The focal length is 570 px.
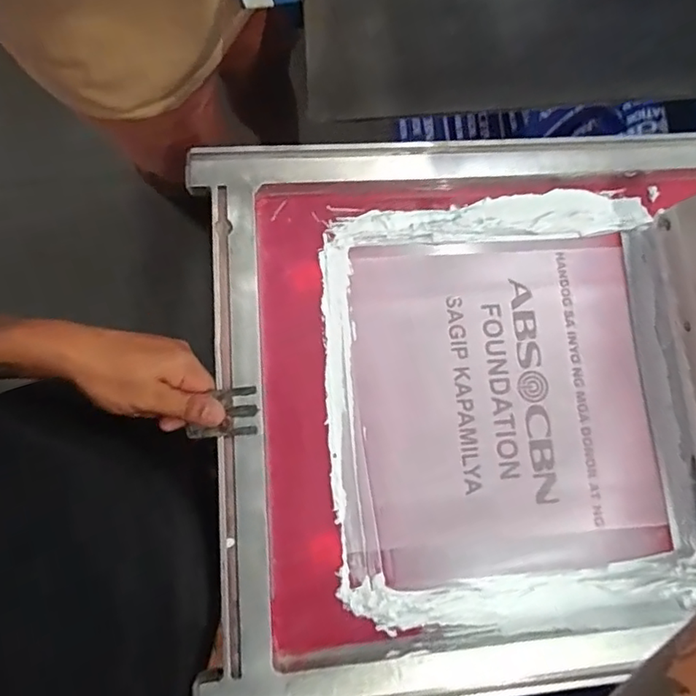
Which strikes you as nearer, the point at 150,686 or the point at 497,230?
the point at 150,686

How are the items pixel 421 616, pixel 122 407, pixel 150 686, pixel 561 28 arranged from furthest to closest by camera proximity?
pixel 561 28, pixel 421 616, pixel 122 407, pixel 150 686

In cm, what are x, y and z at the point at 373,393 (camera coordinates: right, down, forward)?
(2.6, 3.9, 53.3)

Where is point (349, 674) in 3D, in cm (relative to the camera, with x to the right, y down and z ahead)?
(0.3, 25.4, 48.6)

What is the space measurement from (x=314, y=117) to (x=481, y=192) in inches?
8.32

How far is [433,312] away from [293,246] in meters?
0.148

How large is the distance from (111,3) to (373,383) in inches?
19.22

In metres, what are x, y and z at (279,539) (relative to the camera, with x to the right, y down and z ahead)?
(-0.056, 0.161, 0.519)

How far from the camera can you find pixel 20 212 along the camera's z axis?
60.02 inches

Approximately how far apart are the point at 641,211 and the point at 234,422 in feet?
1.466

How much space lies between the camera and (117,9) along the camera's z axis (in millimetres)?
594

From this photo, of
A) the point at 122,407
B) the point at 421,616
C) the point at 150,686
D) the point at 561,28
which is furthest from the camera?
the point at 561,28

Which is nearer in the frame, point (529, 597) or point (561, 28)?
point (529, 597)

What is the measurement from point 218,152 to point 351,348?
220 millimetres

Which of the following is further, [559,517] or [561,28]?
[561,28]

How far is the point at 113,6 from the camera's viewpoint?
1.934 ft

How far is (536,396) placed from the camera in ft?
1.759

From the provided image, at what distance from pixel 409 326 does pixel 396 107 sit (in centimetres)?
26.3

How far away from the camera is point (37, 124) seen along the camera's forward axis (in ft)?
4.880

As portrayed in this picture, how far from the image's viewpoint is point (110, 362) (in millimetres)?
450

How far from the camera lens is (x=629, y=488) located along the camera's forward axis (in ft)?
1.752

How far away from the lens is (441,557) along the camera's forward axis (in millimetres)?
520

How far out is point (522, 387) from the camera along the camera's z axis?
1.757ft
